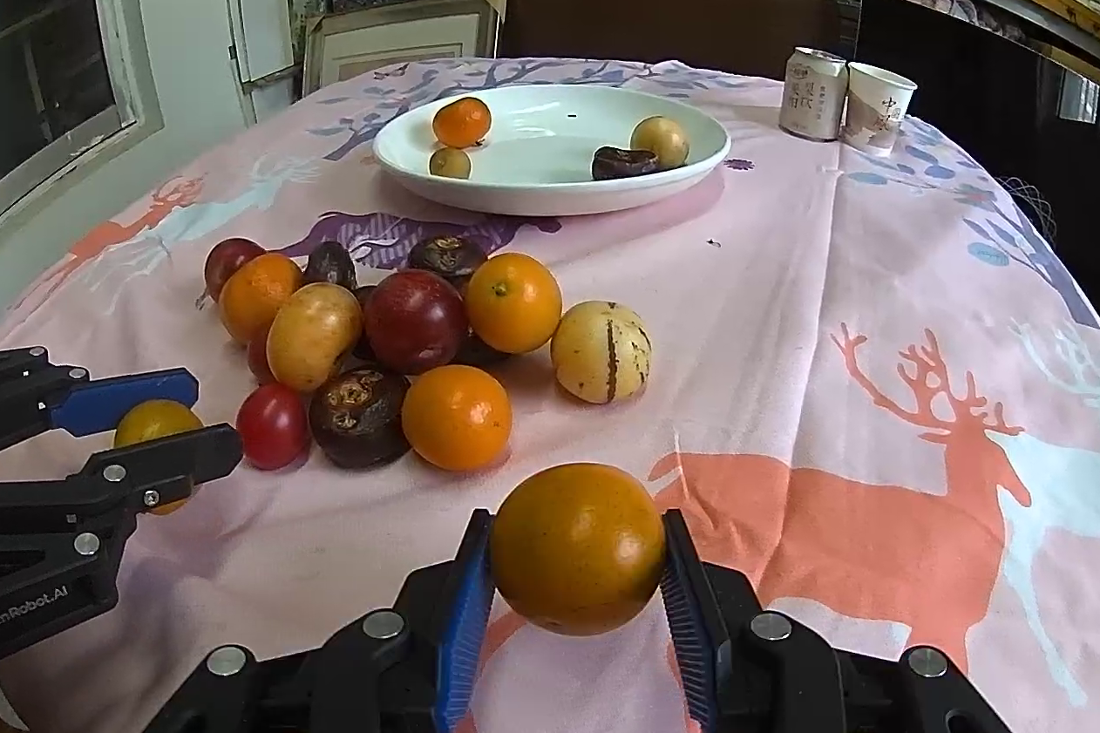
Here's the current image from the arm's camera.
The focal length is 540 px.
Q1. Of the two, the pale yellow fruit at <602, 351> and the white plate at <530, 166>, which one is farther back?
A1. The white plate

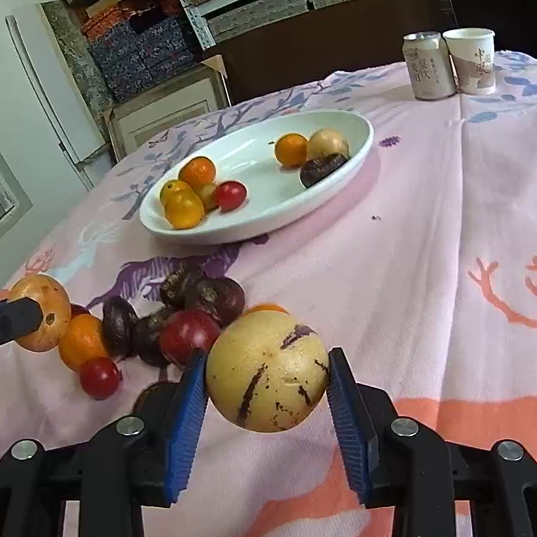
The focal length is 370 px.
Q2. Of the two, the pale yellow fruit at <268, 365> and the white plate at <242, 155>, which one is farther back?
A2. The white plate

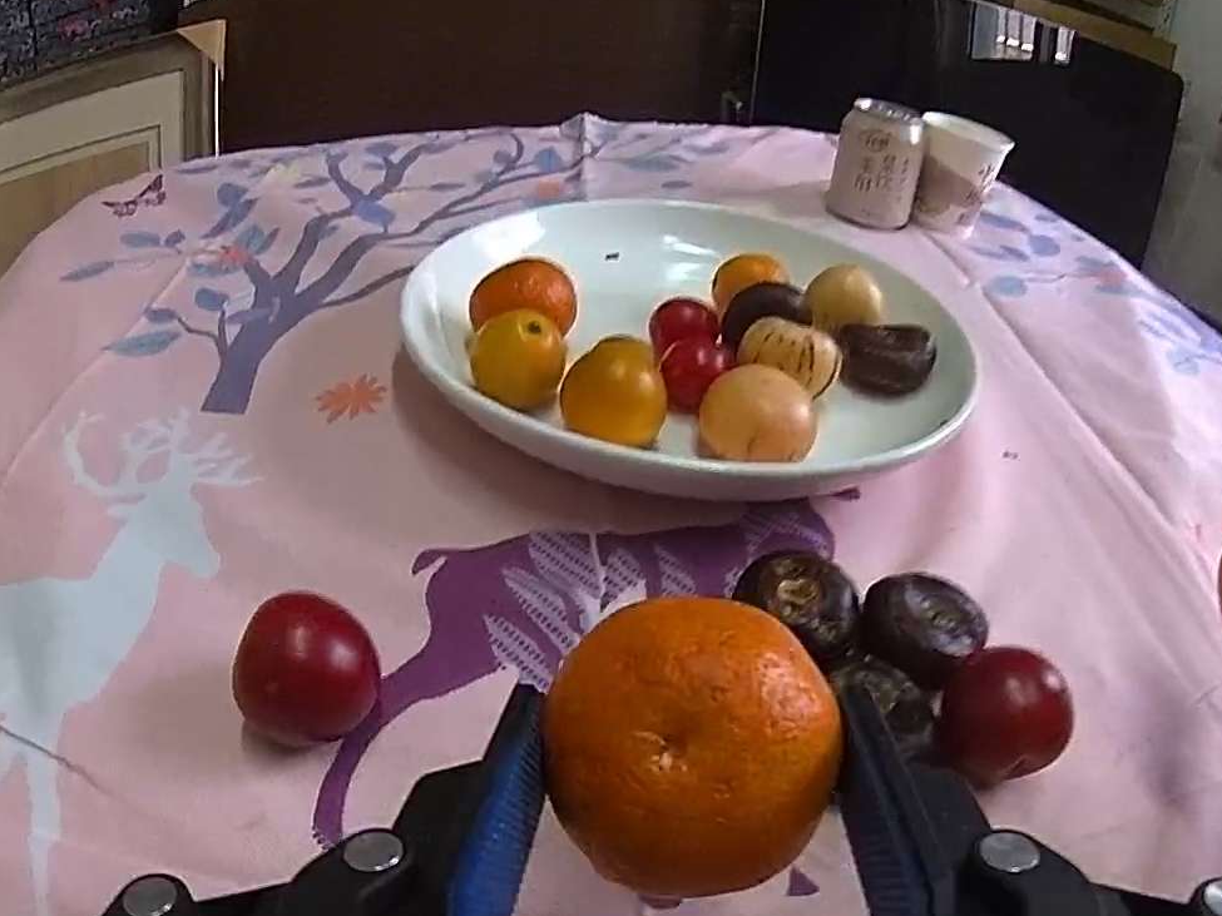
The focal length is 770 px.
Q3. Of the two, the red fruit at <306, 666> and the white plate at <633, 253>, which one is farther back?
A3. The white plate

